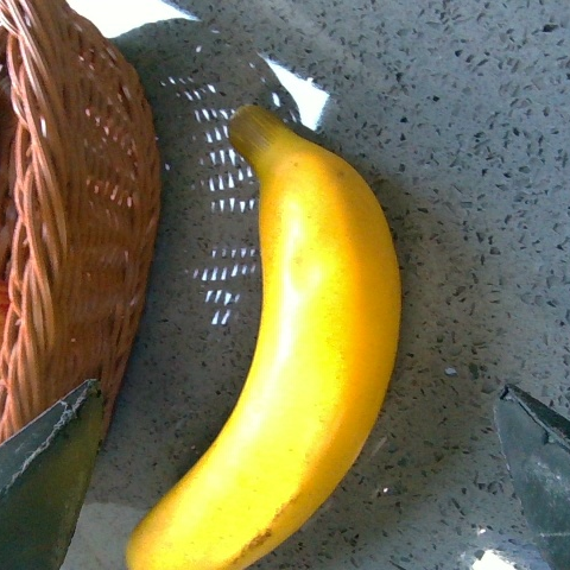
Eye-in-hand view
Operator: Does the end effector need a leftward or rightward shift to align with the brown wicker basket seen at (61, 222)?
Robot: My answer: left.
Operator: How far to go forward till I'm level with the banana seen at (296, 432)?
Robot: 1.5 cm more.
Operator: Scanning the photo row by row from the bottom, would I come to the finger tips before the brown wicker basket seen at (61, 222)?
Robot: Yes.
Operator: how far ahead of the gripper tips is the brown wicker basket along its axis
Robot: Close to 4.8 cm.
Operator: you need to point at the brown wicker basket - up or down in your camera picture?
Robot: That's a move up.
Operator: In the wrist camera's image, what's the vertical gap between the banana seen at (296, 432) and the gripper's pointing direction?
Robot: The banana seen at (296, 432) is 2.7 cm down.
